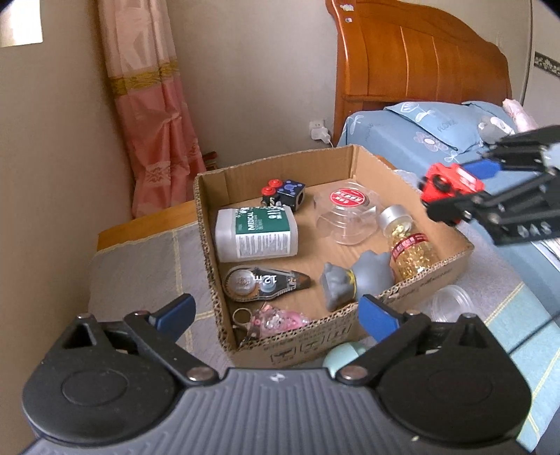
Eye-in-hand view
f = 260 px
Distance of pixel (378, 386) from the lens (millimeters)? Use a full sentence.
The distance between the lens and pixel (378, 386) is 52mm.
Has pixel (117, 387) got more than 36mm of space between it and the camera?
Yes.
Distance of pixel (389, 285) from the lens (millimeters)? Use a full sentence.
Looking through the camera, pixel (389, 285) is about 222mm away.
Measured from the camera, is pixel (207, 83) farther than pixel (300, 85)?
No.
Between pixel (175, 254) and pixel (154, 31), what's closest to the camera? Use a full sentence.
In the comparison between pixel (175, 254) and pixel (154, 31), the closer to the camera is pixel (175, 254).
